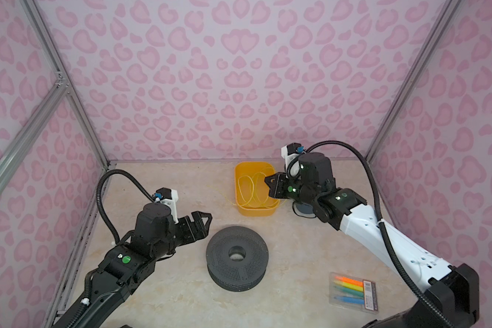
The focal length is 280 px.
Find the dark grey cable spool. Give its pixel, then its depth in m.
(236, 261), 0.862 m
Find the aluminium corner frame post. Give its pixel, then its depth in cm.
(35, 16), 78.7 cm
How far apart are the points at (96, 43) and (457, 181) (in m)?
1.185
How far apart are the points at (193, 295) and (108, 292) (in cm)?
43.3
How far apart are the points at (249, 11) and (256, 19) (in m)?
0.033
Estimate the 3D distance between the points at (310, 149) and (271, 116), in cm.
44.2
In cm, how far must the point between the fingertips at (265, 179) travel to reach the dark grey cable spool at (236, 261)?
27.4
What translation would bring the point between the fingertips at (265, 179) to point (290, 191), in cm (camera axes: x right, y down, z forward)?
4.5, 3.3, -11.8
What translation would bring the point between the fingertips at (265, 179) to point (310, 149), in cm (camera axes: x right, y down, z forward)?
9.7, -7.5, -10.9
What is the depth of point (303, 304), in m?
0.847
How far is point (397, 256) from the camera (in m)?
0.474
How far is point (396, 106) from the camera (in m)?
1.028
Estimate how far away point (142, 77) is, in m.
0.968
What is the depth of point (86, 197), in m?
1.130
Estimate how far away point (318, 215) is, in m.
0.599
